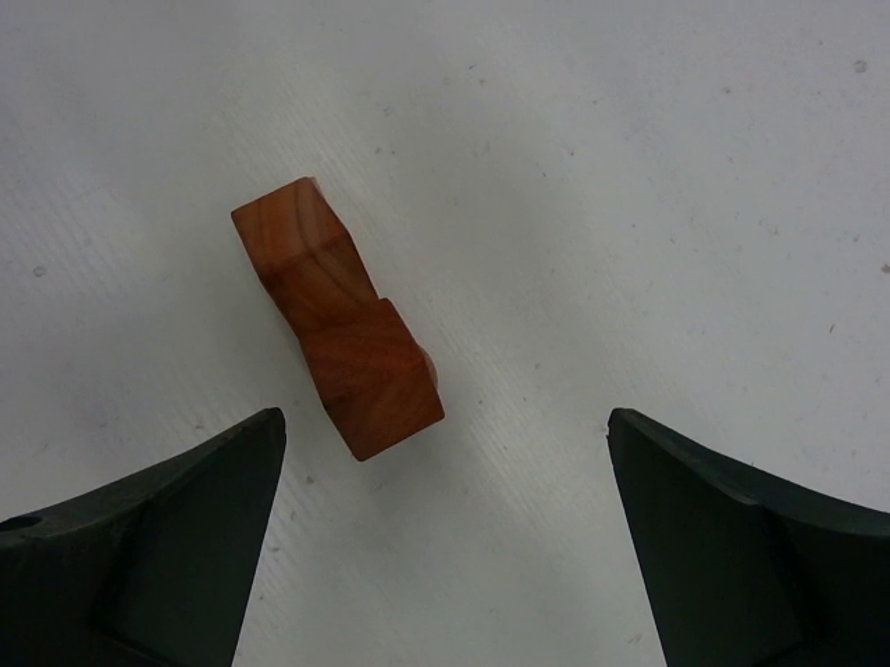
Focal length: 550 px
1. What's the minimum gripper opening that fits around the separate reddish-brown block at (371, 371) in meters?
0.030
